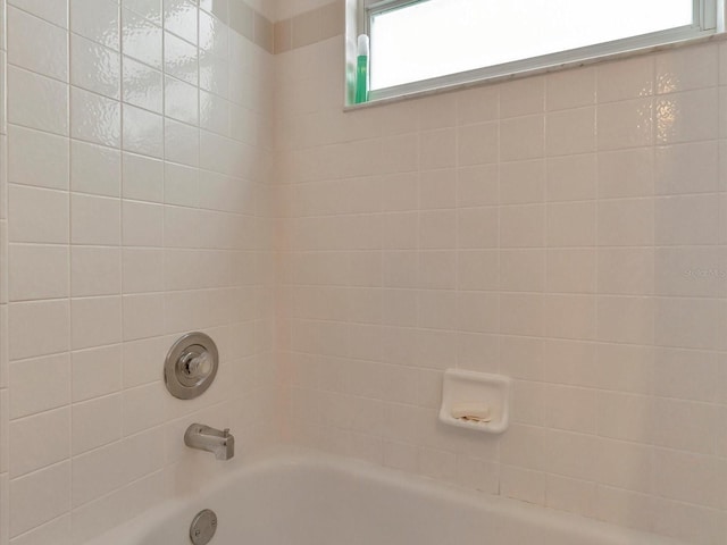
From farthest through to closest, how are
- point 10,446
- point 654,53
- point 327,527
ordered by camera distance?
point 327,527, point 654,53, point 10,446

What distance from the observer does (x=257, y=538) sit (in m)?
1.35

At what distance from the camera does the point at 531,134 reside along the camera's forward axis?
3.89ft

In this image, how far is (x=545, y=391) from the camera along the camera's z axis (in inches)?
46.5

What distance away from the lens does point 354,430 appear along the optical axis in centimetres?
146

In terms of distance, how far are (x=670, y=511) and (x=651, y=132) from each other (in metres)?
0.93

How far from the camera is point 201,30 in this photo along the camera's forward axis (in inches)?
50.4

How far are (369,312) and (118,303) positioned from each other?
0.72 metres

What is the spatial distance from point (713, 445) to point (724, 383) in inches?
6.0

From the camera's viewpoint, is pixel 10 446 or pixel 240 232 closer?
pixel 10 446

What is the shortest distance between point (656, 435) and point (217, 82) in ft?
5.11

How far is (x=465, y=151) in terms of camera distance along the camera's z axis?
1.27 m

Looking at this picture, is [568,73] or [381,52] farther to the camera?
[381,52]

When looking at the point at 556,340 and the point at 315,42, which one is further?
the point at 315,42

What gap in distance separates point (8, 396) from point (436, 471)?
1.10 meters

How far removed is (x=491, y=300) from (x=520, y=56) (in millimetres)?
736

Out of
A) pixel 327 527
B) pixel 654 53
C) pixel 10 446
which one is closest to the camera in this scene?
pixel 10 446

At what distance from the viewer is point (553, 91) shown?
1158mm

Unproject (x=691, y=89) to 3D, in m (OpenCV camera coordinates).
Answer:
(0.77, -0.43, 1.02)

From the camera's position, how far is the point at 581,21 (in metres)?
1.23

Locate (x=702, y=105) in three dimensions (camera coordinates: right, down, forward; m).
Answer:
(0.79, -0.39, 1.02)

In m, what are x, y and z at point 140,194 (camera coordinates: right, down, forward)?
(-0.57, -0.20, 1.11)

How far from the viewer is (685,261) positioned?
103cm
